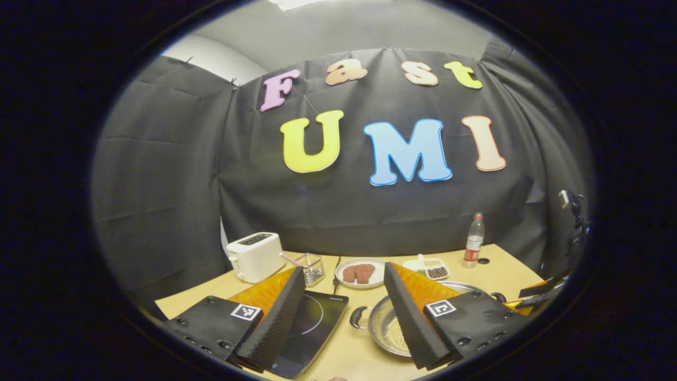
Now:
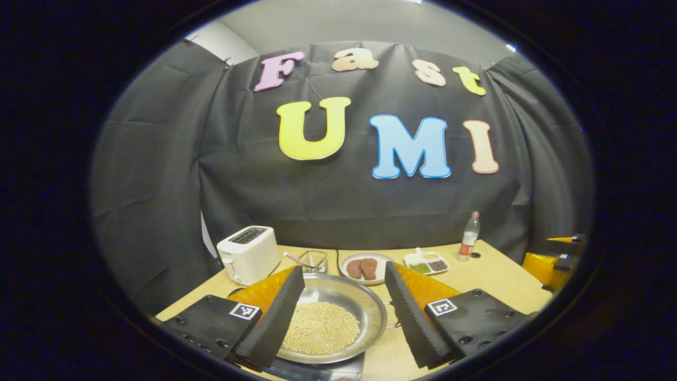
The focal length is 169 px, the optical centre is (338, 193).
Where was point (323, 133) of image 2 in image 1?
[321, 146]
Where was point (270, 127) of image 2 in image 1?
[276, 143]
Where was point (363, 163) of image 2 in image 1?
[360, 172]
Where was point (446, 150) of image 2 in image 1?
[444, 151]
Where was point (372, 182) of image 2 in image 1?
[371, 190]
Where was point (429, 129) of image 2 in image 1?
[424, 132]
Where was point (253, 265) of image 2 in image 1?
[257, 265]
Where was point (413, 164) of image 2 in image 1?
[411, 169]
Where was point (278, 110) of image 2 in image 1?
[281, 128]
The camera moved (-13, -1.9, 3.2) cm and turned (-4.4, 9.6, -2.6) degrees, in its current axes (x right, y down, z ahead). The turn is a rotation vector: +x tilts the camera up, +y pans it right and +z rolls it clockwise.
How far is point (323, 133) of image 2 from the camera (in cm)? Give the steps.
Match in image 1: (321, 146)
Lens distortion: too large to triangulate
Depth by eye ≈ 73.8 cm
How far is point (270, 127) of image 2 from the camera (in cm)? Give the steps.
Match in image 1: (276, 143)
Lens distortion: too large to triangulate
Depth by eye ≈ 74.0 cm
